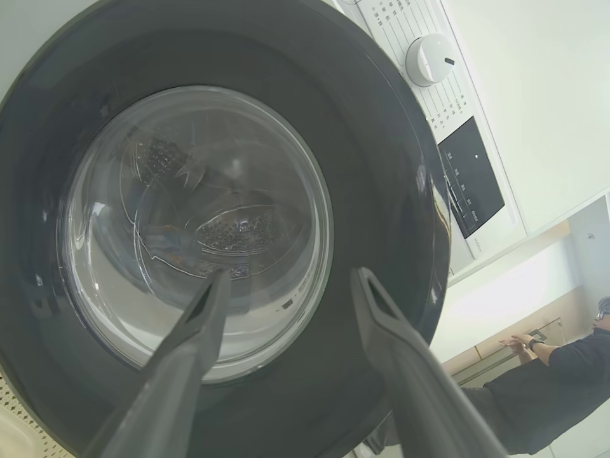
- Need depth of the spot at pixel (28, 430) from the camera. Reply in plain English.
- Looks like 0.346 meters.
- Measure the straight-line distance from the spot at pixel (481, 137) to the spot at pixel (508, 205). Reply in plain English.
- 0.126 meters or so.
- What's the camera's distance to the spot at pixel (508, 205)? Reply in plain English.
- About 0.493 meters from the camera.
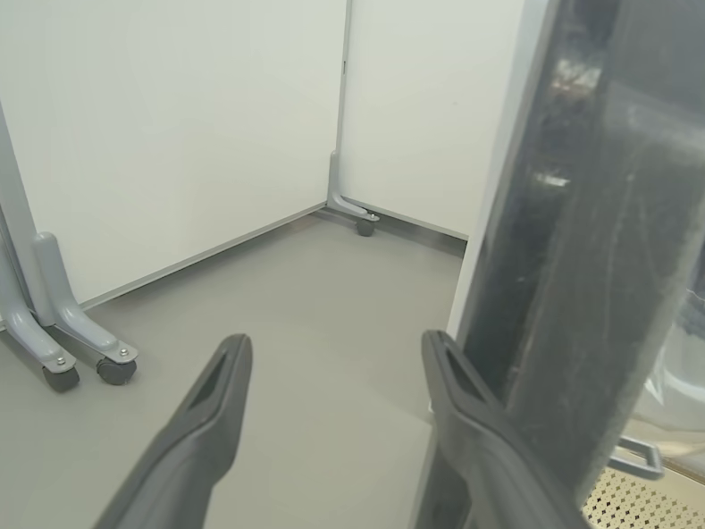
- Need depth of the spot at pixel (293, 359) from the camera. Reply in plain English.
- Looks like 0.727 meters.
- Measure the straight-line distance from the spot at pixel (321, 130) to the spot at pixel (293, 359). Reply in plain English.
- 0.656 meters or so.
- What's the camera's distance to the spot at pixel (172, 47)? Reply in plain English.
- About 0.744 meters from the camera.
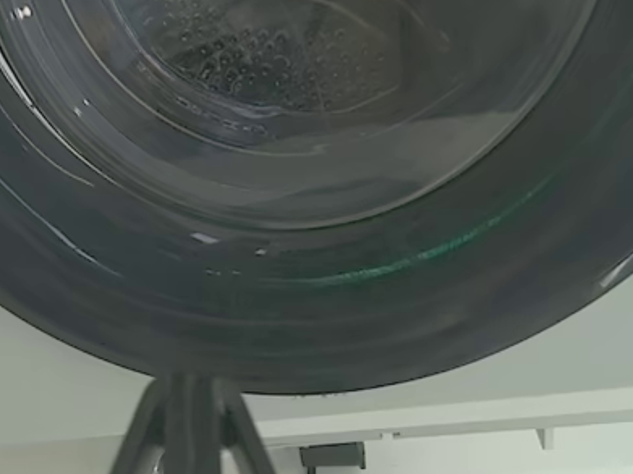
- Need depth of the door @ (308, 15) from the camera. Reply in plain English.
- Looks like 0.392 meters.
- Measure the straight-line distance from the door @ (308, 15) to the spot at pixel (412, 296). Reply in plain English.
- 0.146 meters or so.
- What's the camera's distance to the spot at pixel (170, 25)? Reply in plain English.
- About 0.389 meters from the camera.
